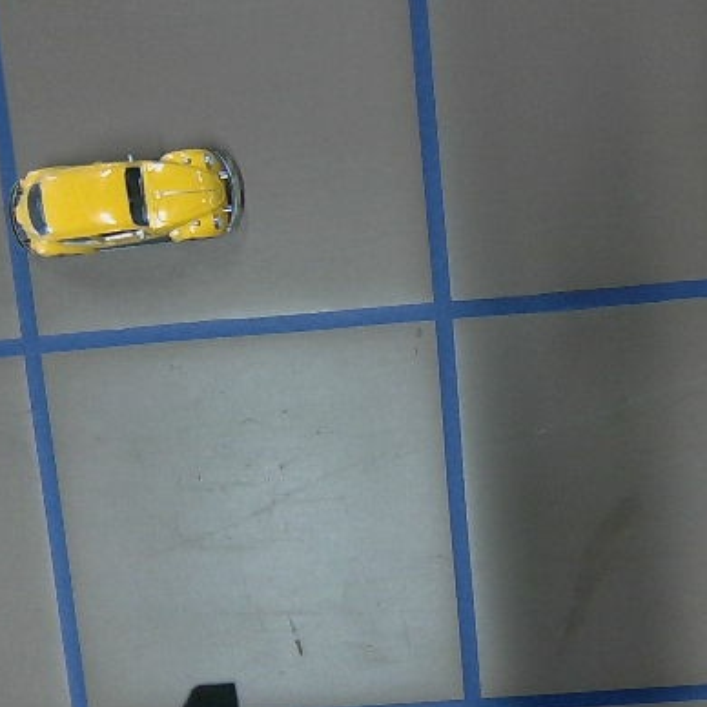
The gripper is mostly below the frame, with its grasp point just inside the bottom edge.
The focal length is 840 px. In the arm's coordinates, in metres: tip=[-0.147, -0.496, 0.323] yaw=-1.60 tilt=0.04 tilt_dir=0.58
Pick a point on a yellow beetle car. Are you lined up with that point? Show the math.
Yellow beetle car: at (66, 210)
Where the gripper would land: (466, 450)
Offset right in the image ≈ -0.208 m
Offset up in the image ≈ 0.136 m
Image right, in the arm's axes = (cos(yaw), sin(yaw)) = (cos(-1.60), sin(-1.60)) = (-0.029, -1.000)
Image up, in the arm's axes = (-sin(yaw), cos(yaw)) = (1.000, -0.029)
Move = offset right * image right + offset up * image up = -0.208 * (-0.029, -1.000) + 0.136 * (1.000, -0.029) = (0.142, 0.204) m
Target = tip + move = (-0.147, -0.496) + (0.142, 0.204) = (-0.005, -0.292) m
Distance to move = sqrt(0.142^2 + 0.204^2) = 0.249 m
Lined up (within 0.02 m)? 0.249 >= 0.02, so no
